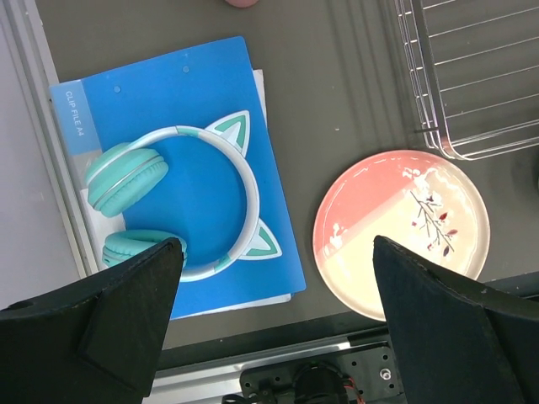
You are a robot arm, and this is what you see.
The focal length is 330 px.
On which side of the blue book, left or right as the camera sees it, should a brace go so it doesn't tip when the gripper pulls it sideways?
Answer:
Right
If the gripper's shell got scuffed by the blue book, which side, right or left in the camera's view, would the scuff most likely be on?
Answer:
Left
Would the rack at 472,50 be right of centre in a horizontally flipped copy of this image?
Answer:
No
